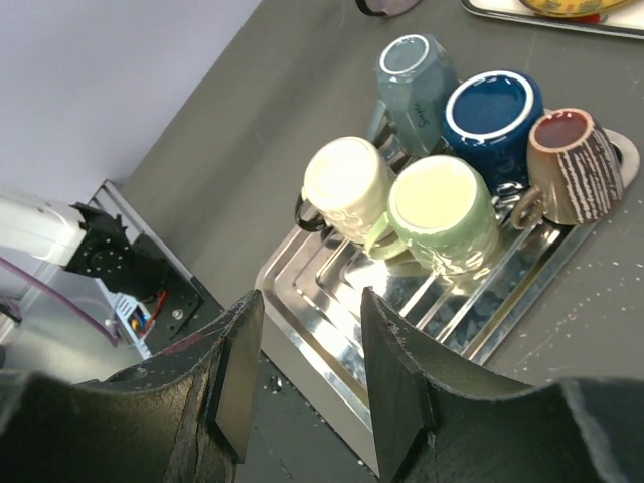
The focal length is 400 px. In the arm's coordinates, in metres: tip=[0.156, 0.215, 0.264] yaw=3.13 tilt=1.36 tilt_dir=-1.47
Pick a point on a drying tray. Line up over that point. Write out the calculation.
Drying tray: pixel (312, 282)
Going straight down, the gripper lands at: (446, 379)
Gap right in the image ~ -0.136 m
Gap up in the image ~ 0.116 m
Image right, in the arm's axes = (cos(yaw), sin(yaw)) = (cos(3.13), sin(3.13)) = (-1.000, 0.012)
Image up, in the arm's axes = (-sin(yaw), cos(yaw)) = (-0.012, -1.000)
Move = gap right * image right + gap up * image up = -0.136 * (-1.000, 0.012) + 0.116 * (-0.012, -1.000) = (0.135, -0.118) m
Target = tip + move = (0.156, 0.215) + (0.135, -0.118) = (0.291, 0.097) m
Length of the move = sqrt(0.135**2 + (-0.118)**2) = 0.179 m
Lined up before the move (within 0.02 m)? 0.179 >= 0.02, so no
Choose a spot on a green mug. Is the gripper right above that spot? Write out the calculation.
Green mug: pixel (439, 213)
Going straight down, the gripper lands at: (446, 379)
Gap right in the image ~ 0.029 m
Gap up in the image ~ 0.115 m
Image right, in the arm's axes = (cos(yaw), sin(yaw)) = (cos(3.13), sin(3.13)) = (-1.000, 0.012)
Image up, in the arm's axes = (-sin(yaw), cos(yaw)) = (-0.012, -1.000)
Move = gap right * image right + gap up * image up = 0.029 * (-1.000, 0.012) + 0.115 * (-0.012, -1.000) = (-0.030, -0.115) m
Target = tip + move = (0.156, 0.215) + (-0.030, -0.115) = (0.126, 0.100) m
Length of the move = sqrt((-0.030)**2 + (-0.115)**2) = 0.119 m
Lined up (within 0.02 m)? 0.119 >= 0.02, so no
